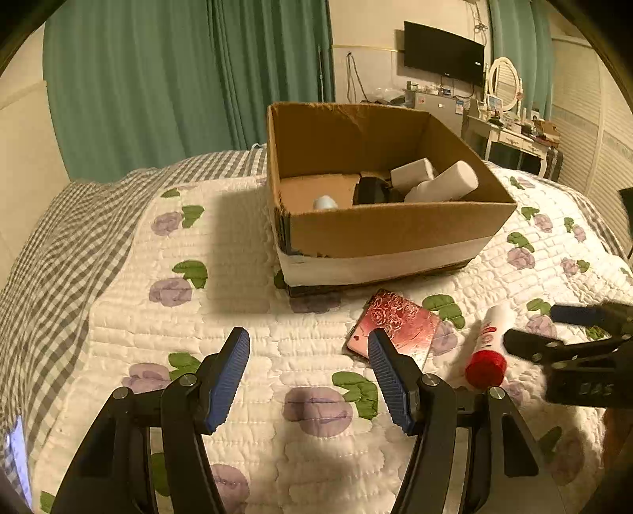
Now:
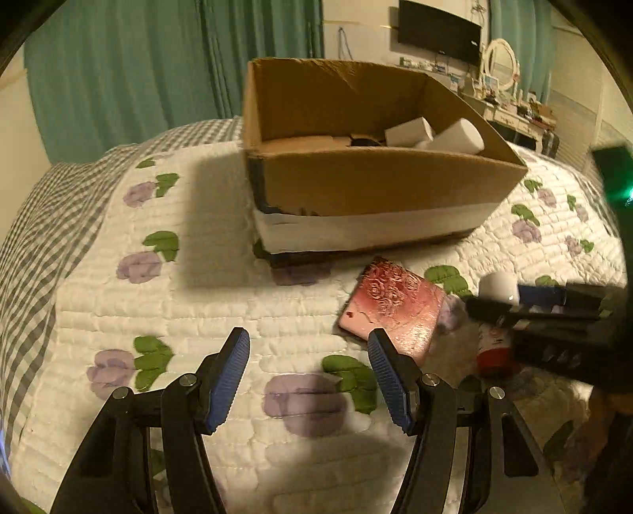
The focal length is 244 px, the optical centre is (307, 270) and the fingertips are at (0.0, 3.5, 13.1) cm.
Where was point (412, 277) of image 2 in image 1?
[410, 306]
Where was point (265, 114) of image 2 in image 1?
[282, 154]
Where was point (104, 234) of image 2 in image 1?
[134, 258]
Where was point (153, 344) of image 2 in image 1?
[186, 359]
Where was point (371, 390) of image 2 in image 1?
[373, 400]
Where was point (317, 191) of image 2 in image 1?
[330, 241]
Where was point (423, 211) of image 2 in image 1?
[422, 250]
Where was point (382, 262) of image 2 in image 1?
[385, 293]
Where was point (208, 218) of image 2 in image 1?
[232, 251]
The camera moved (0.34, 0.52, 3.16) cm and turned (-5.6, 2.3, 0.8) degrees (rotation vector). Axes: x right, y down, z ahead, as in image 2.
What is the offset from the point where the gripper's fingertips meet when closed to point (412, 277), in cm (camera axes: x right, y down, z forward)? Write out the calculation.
In image 1: (410, 306)
Lens distortion: too large to triangulate
Depth ≈ 17.8 cm
Right of the camera ≈ 8.2 cm
Down from the camera ≈ 0.6 cm
From the fingertips = (right, down, depth) − fingertips = (8.2, 0.6, 17.8) − (0.0, 3.5, 13.1) = (8.2, -2.9, 4.7) cm
Between the fingers? no
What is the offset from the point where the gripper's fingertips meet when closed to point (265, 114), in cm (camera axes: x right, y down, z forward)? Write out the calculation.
In image 1: (282, 154)
Lens distortion: too large to triangulate
Depth ≈ 22.9 cm
Right of the camera ≈ -4.6 cm
Down from the camera ≈ -17.5 cm
From the fingertips = (right, down, depth) − fingertips = (-4.6, -17.5, 22.9) − (0.0, 3.5, 13.1) = (-4.6, -21.0, 9.8) cm
Between the fingers? no
